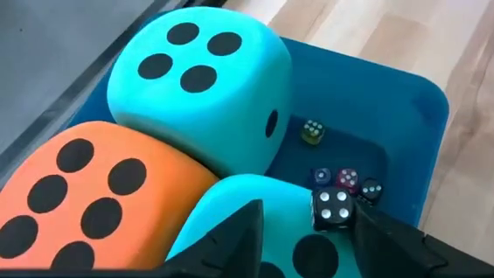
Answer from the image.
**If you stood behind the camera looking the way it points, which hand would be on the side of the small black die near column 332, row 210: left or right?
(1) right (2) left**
1

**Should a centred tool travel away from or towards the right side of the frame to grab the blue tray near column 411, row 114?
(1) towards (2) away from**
1

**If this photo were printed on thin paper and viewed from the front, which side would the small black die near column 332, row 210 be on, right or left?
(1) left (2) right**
2

